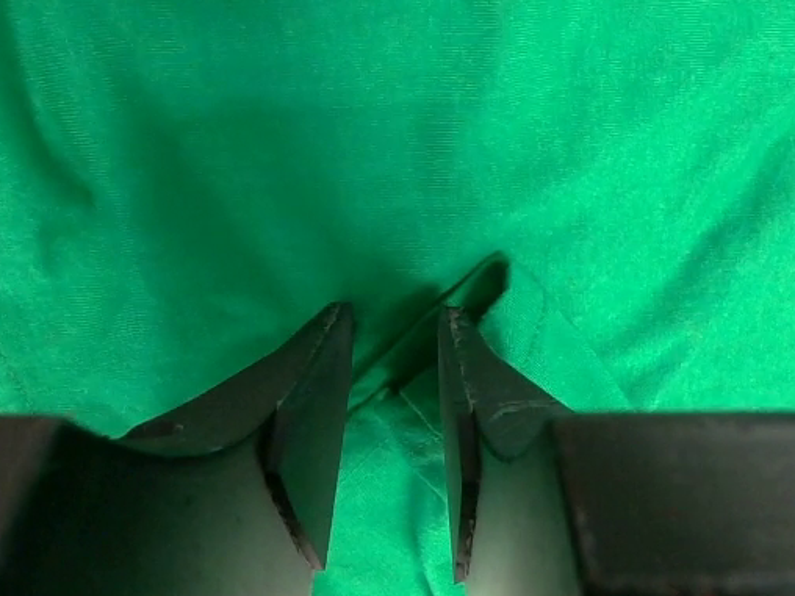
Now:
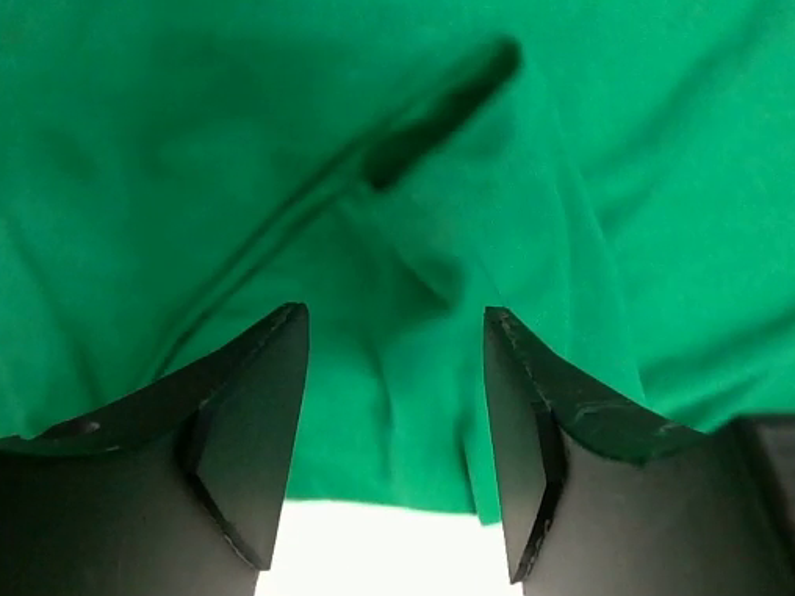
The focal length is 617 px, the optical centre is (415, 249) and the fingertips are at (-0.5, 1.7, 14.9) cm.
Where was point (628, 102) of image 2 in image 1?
[635, 284]
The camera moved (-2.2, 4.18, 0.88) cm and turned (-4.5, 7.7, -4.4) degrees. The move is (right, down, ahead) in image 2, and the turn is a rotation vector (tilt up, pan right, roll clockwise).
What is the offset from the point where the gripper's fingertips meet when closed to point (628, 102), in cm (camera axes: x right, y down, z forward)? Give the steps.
Match in image 1: (635, 284)
Lens distortion: small
Corrected for the turn = (635, 284) rotated by (4.5, -7.7, 4.4) degrees = (544, 248)
Shift in y = 248 - 102 = 146 px
Pixels from centre = 248 - 249 = -1 px
Depth = (focal length * move down - pixels from centre * move ahead) / shift = (617 * 4.18 - (-1) * 0.88) / 146 = (2579.06 - (-0.88)) / 146 = 2579.94 / 146 = 17.7 cm
Right of the camera = (x - centre x) * depth / focal length = (628 - 415) * 17.7 / 617 = 6.1 cm
Down from the camera = (y - centre y) * depth / focal length = (102 - 249) * 17.7 / 617 = -4.2 cm
From the fingertips = (right, down, depth) - fingertips = (6.1, -4.2, 17.7) - (-0.5, 1.7, 14.9) = (6.6, -5.9, 2.8) cm
Between the fingers? no
